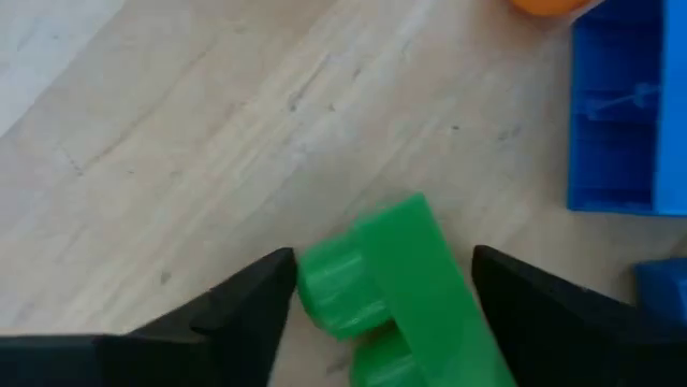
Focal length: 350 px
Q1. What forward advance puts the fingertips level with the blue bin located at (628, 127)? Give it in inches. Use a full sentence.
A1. Ignoring sideways offset, the blue bin located at (628, 127) is ahead of the fingertips along the tool axis by 0.5in.

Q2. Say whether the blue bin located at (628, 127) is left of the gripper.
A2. Nope.

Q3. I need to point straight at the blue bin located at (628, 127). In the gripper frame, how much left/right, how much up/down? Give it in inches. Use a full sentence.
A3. To line the gripper up with the blue bin located at (628, 127) in its own frame, it should move 3.1in right and 1.5in up.

